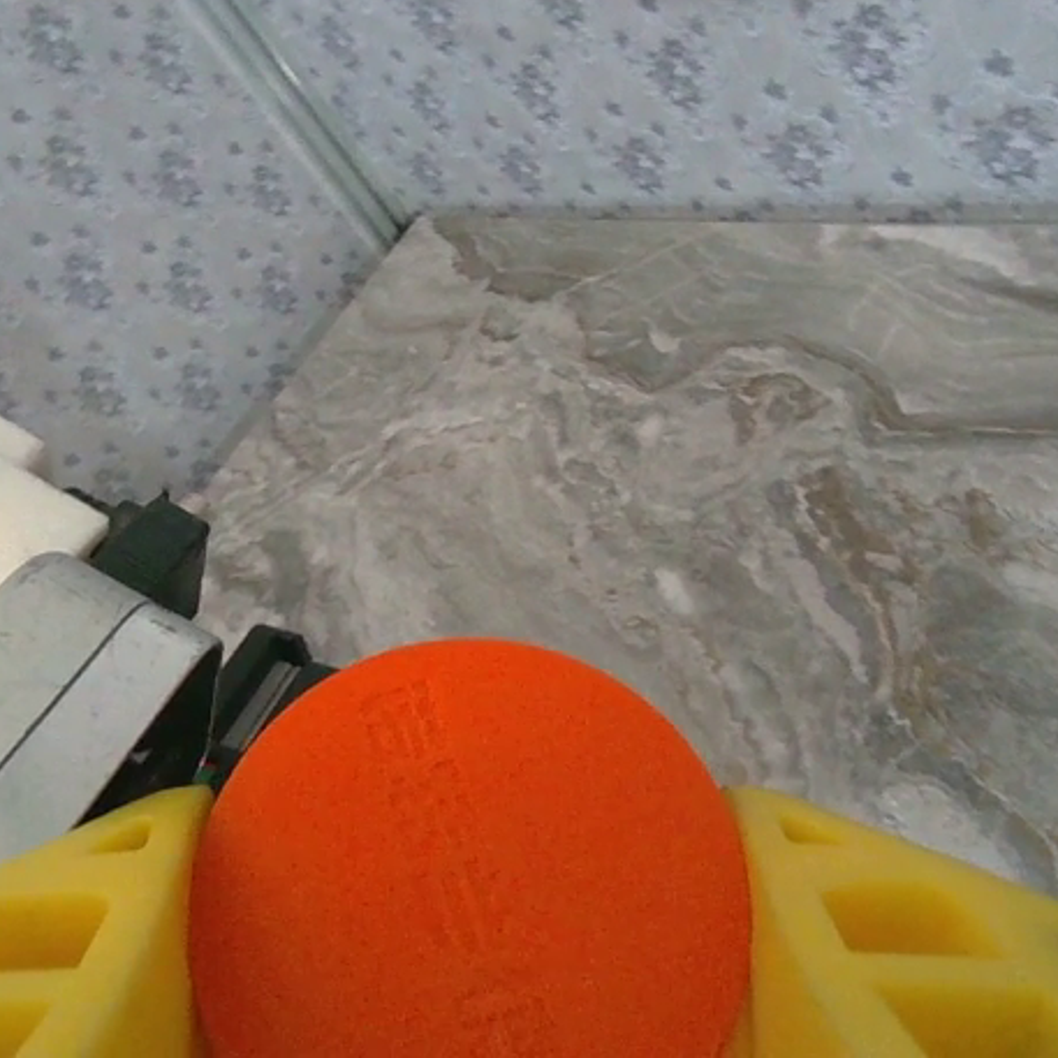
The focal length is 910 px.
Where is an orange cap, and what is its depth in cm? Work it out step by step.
Position in the image: (468, 855)
Edge pixels: (200, 848), (741, 848)
Apparent size = 741 − 200 = 541 px
Actual size ≈ 4.6 cm
Distance from the camera = focal length × actual size ÷ apparent size = 910 × 4.6 ÷ 541 = 7.7 cm
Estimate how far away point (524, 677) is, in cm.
9.0
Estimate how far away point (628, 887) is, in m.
0.072
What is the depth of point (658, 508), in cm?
48.6
